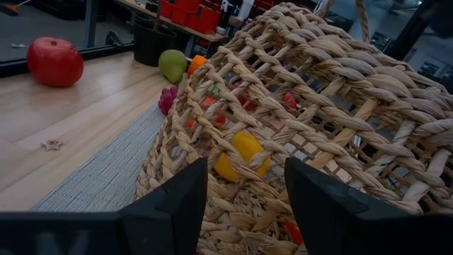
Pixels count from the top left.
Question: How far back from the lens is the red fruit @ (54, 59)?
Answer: Roughly 0.37 m.

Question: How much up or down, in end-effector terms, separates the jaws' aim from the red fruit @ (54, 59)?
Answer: Up: 0.03 m.

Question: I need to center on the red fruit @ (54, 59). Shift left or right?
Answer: Left.

